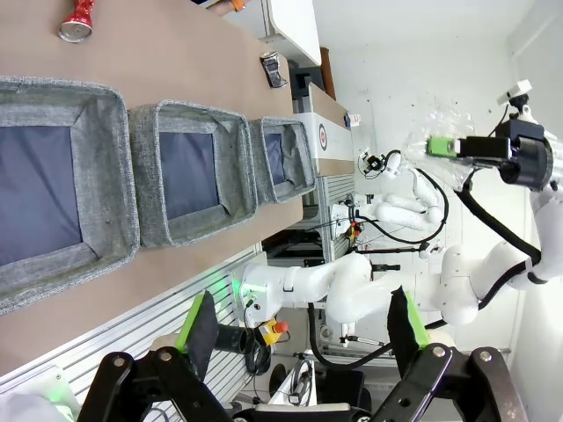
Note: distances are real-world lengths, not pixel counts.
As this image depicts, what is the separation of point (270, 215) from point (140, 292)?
0.503 metres

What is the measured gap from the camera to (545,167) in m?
0.317

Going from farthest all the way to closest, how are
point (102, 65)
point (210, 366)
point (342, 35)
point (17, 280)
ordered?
point (342, 35)
point (210, 366)
point (102, 65)
point (17, 280)

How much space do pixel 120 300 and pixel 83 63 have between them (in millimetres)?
363

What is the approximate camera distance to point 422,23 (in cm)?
255.5

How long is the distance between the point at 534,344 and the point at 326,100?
337.7 cm

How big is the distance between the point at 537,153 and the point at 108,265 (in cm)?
55.6

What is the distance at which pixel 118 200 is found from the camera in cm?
37.9

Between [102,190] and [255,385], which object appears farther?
[255,385]

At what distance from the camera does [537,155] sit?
1.043ft

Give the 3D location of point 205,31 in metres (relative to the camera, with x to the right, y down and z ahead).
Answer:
(-0.181, -0.428, 0.638)

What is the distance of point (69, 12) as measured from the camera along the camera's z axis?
32.3 cm

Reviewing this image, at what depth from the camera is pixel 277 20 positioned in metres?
1.050

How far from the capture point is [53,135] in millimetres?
329

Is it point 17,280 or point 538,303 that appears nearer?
point 17,280

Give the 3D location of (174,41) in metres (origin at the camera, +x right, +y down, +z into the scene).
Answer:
(-0.219, -0.350, 0.548)

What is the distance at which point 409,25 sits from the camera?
263.8 centimetres

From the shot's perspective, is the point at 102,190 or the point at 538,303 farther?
the point at 538,303

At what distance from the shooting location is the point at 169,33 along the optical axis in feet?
1.747

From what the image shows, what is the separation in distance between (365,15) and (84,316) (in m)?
3.200

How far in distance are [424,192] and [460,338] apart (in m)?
2.746

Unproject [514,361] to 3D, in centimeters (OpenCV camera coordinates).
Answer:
(300.6, 190.0, 307.0)

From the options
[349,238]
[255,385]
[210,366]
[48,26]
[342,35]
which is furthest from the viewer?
[342,35]
